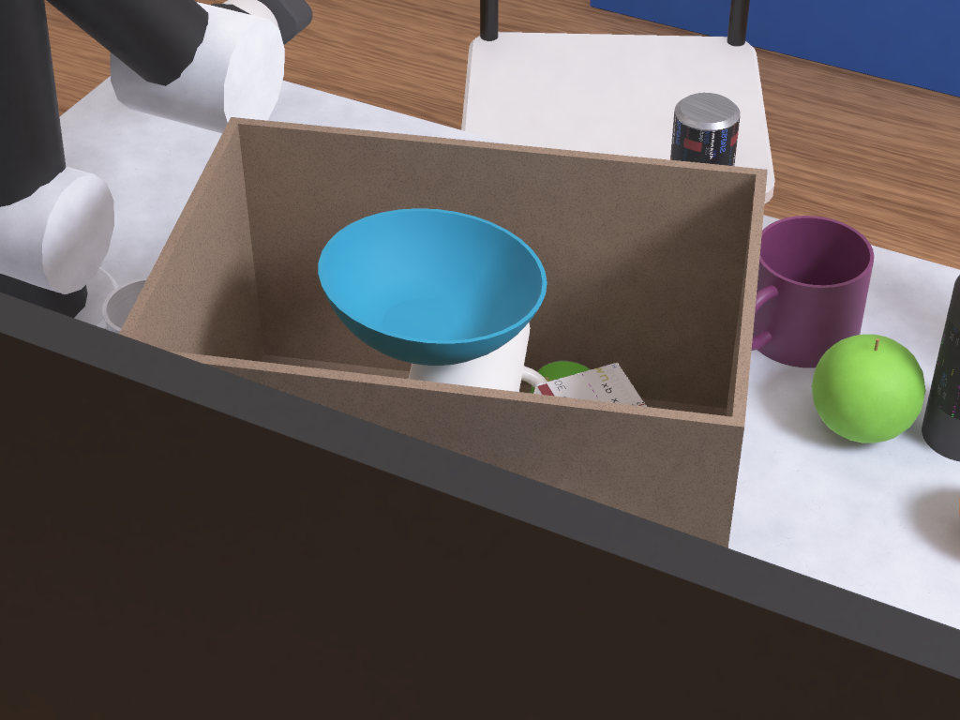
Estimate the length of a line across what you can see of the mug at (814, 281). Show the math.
Real size ≈ 12.2 cm
Opposite edges: (807, 366), (820, 216)
Apparent size = sqrt((820 - 807)^2 + (366 - 216)^2) = 151 px
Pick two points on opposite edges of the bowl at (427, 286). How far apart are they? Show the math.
Real size ≈ 14.7 cm
Opposite edges: (322, 286), (546, 286)
Apparent size = 546 - 322 = 224 px
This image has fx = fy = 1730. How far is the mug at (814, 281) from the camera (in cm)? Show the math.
Distance = focal length * real size / apparent size = 1730 * 12.2 / 151 = 139.8 cm
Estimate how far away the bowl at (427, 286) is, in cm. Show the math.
Distance = focal length * real size / apparent size = 1730 * 14.7 / 224 = 113.5 cm
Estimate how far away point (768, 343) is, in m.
1.359
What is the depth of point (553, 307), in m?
1.283
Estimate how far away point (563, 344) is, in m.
1.305
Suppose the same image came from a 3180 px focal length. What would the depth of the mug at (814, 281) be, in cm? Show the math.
Distance = focal length * real size / apparent size = 3180 * 12.2 / 151 = 256.9 cm
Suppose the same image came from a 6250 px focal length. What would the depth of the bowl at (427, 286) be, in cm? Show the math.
Distance = focal length * real size / apparent size = 6250 * 14.7 / 224 = 410.2 cm
